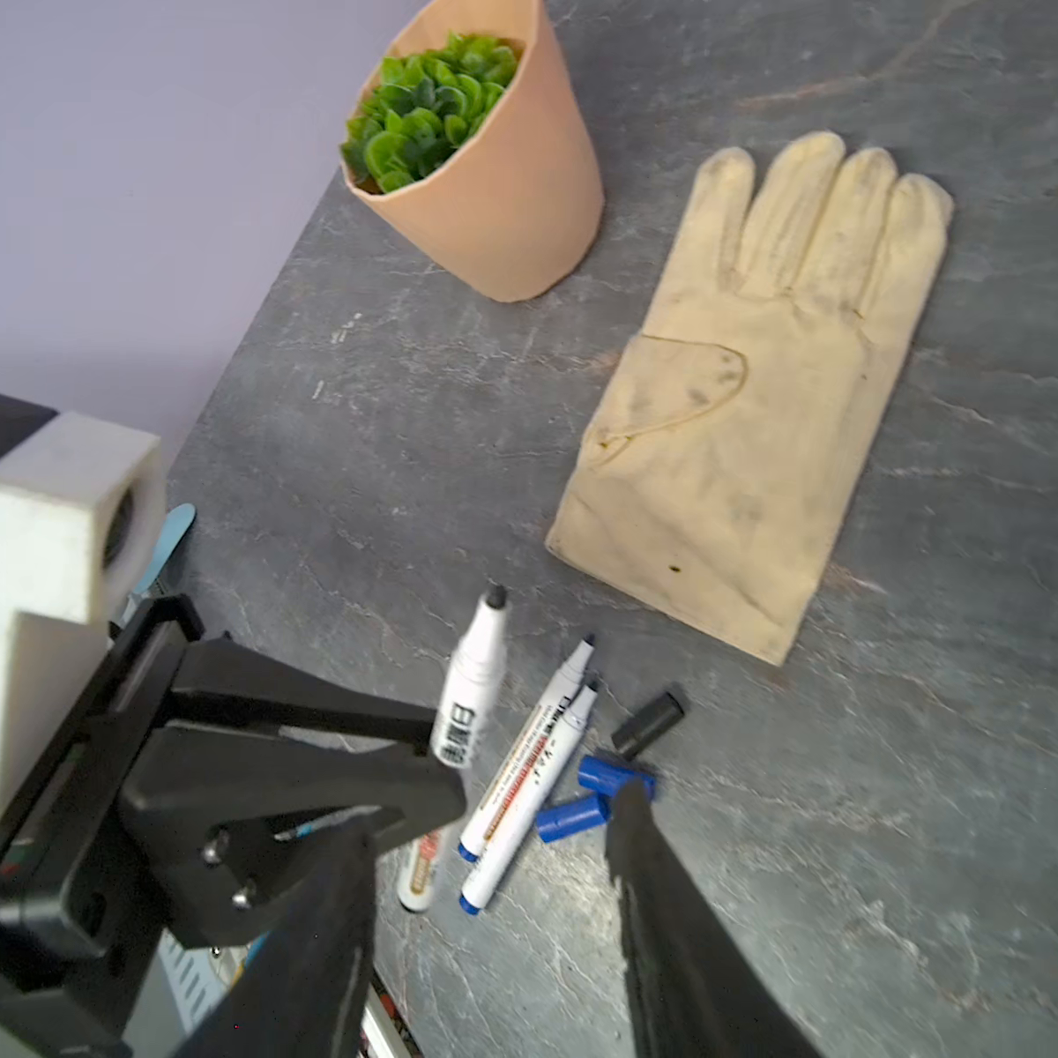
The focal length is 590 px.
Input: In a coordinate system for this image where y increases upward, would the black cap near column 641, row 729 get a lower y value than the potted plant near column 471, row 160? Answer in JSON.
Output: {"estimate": "yes"}
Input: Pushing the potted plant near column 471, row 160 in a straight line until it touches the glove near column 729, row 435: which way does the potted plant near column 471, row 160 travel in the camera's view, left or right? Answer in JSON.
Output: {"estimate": "right"}
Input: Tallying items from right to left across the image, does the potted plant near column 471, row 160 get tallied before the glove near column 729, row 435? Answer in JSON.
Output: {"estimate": "no"}
